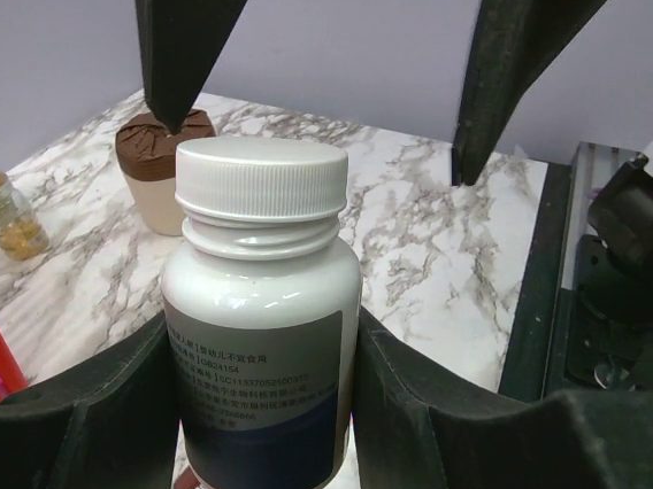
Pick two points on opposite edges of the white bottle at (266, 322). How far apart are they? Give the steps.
Real span ≈ 4.5 cm
Edges: (167, 314), (356, 330)
Span in pixels = √((356 - 167)² + (330 - 314)²) = 190 px
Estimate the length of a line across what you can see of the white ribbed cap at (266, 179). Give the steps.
Real span ≈ 3.7 cm
Edges: (176, 177), (346, 182)
Span in pixels = √((346 - 176)² + (182 - 177)²) = 170 px
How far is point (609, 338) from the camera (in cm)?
39.9
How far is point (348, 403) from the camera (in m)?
0.12
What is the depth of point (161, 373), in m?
0.11
